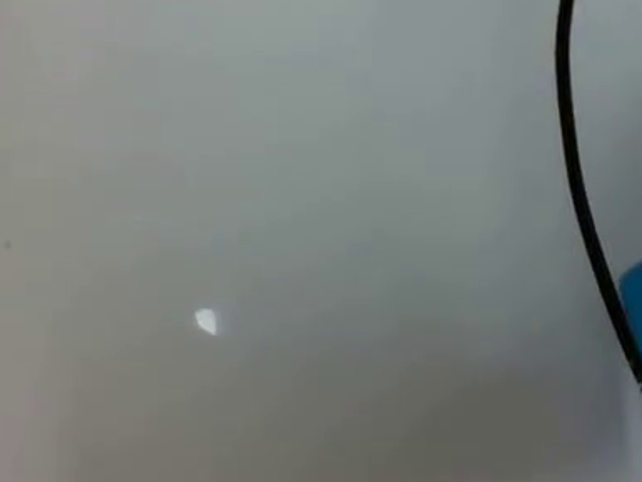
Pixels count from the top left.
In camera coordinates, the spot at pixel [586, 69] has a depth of 6 inches.
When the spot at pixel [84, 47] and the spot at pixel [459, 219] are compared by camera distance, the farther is the spot at pixel [459, 219].
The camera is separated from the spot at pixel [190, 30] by 5 inches.
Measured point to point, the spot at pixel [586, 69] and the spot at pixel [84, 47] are 3 inches apart.
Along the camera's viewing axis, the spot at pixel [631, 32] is 6 inches out.
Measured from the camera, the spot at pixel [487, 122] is 6 inches away.
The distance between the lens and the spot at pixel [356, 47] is 6 inches.
